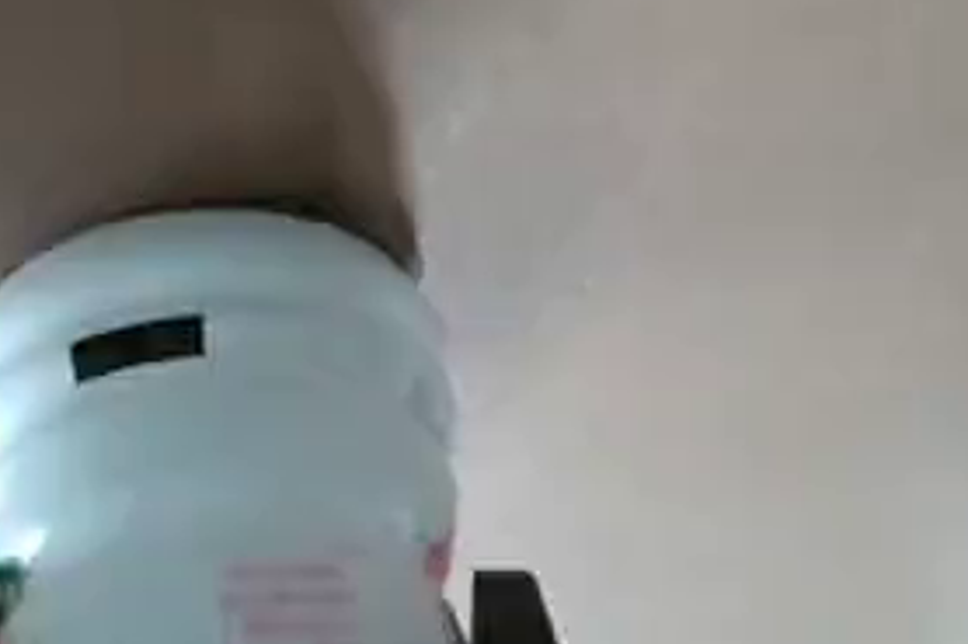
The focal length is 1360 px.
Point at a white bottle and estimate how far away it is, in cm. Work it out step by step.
Position in the image: (200, 409)
Edges: (12, 607), (440, 607)
Span in the image = 440 - 12 = 428 px
Real span ≈ 4.1 cm
Distance = focal length × real span / span in the image = 1360 × 4.1 / 428 = 13.0 cm
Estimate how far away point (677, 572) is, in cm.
29.4
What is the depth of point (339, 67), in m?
0.138
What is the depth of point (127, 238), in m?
0.149
